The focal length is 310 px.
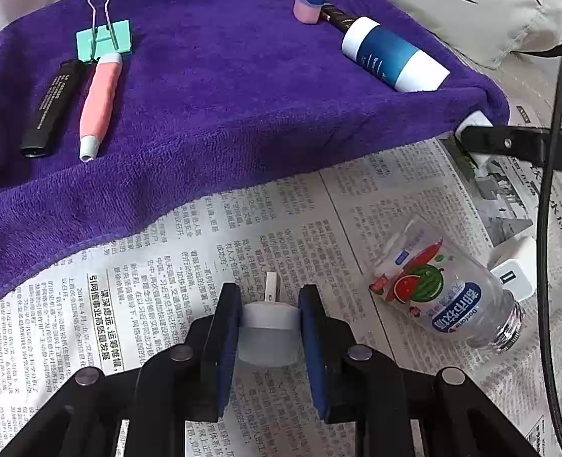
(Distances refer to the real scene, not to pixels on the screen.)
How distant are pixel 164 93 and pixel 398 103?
134 millimetres

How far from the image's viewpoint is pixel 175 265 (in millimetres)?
130

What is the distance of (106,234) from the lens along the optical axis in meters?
0.123

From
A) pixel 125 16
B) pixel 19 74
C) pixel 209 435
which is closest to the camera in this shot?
pixel 209 435

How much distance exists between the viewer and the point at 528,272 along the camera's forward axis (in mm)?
128

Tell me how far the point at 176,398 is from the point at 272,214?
3.88 inches

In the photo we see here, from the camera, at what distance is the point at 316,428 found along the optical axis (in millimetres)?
106

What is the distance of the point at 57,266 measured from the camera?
117mm

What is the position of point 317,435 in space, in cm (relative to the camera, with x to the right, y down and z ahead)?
(1.5, 8.4, 10.5)

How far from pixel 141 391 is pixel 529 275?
0.590ft

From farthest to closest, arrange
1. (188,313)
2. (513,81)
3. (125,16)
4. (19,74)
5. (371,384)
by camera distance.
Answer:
(513,81)
(125,16)
(19,74)
(188,313)
(371,384)

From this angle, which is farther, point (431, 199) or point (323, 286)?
point (431, 199)

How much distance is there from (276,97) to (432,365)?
169 mm

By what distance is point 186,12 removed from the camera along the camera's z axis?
208mm

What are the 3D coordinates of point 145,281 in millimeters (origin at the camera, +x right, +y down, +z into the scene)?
(-58, 24, 124)

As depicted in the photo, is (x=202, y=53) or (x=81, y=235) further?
(x=202, y=53)

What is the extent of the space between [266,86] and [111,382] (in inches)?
6.87

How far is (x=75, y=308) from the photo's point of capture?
112 mm

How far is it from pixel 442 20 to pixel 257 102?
0.856 ft

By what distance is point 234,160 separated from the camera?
130mm

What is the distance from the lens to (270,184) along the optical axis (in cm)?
15.4

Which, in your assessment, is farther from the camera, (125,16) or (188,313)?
(125,16)

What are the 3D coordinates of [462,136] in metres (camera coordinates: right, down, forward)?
(0.126, -0.062, 0.183)
